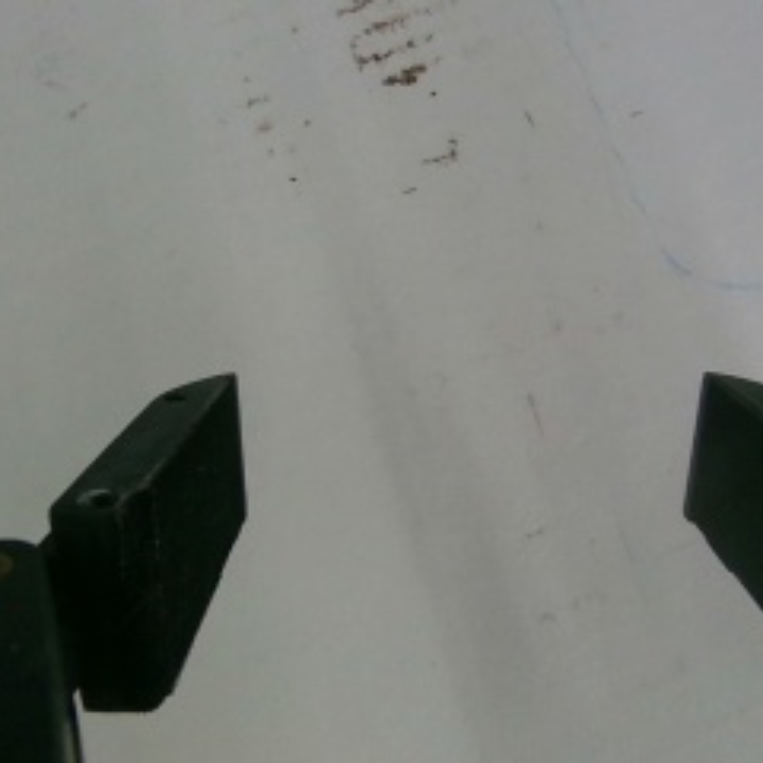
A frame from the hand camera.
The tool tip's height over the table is 123 millimetres.
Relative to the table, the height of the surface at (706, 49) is 0 millimetres.
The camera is 235 millimetres above the table.
